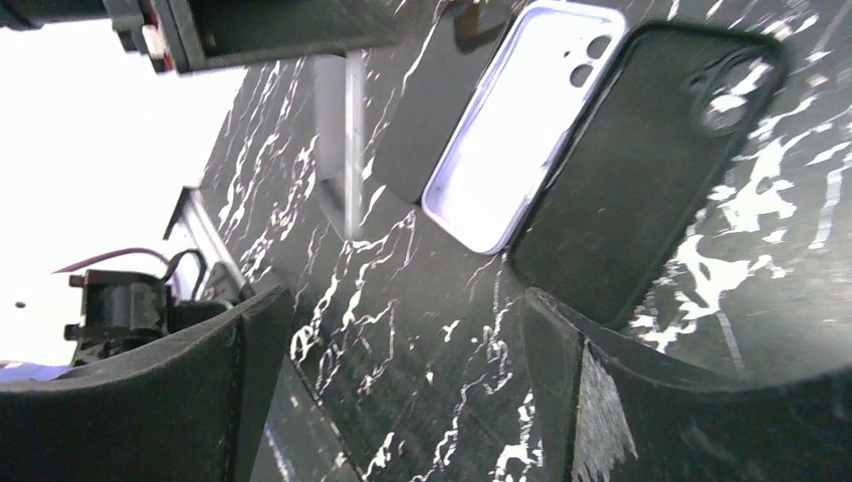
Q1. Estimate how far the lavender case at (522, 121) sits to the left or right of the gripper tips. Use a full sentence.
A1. Centering the tool tip on the lavender case at (522, 121) calls for a sideways translation of 68 mm to the right.

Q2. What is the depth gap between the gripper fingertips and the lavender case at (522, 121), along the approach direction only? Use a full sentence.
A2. Moving straight along its axis, the tool tip reaches the level of the lavender case at (522, 121) after 146 mm.

